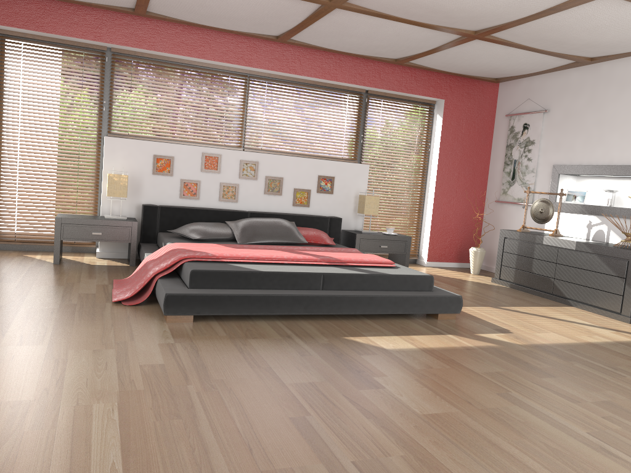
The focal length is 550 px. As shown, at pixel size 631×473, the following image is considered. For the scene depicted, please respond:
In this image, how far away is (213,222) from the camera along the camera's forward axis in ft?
18.5

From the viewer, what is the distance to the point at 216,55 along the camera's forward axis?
5.71 metres

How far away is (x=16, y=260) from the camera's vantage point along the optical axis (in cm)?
490

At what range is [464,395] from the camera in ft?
8.44

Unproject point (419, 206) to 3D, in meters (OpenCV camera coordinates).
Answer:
(1.34, -0.39, 7.03)

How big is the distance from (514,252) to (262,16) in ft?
11.5

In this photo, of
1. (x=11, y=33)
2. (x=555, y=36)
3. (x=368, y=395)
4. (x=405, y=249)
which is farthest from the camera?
(x=405, y=249)

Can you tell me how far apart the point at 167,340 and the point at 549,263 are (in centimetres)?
396

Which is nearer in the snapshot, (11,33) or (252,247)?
(252,247)

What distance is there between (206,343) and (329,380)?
2.56ft

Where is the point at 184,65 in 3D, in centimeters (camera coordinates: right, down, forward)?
(-139, -181, 579)

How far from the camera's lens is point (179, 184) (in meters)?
5.64

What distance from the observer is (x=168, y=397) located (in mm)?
2249

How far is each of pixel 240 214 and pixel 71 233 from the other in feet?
5.37

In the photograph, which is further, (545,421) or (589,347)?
(589,347)

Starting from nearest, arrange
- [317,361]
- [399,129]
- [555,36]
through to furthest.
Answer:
[317,361] → [555,36] → [399,129]

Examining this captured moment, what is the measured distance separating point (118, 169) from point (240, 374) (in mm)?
3501

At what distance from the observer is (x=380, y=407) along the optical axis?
92.3 inches

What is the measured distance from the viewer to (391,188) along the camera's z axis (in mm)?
6869

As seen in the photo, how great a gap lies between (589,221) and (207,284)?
4.16 m

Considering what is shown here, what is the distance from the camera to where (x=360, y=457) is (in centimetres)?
190

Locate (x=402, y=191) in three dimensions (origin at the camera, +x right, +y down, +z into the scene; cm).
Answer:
(110, -57, 694)

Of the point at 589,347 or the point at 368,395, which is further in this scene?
the point at 589,347
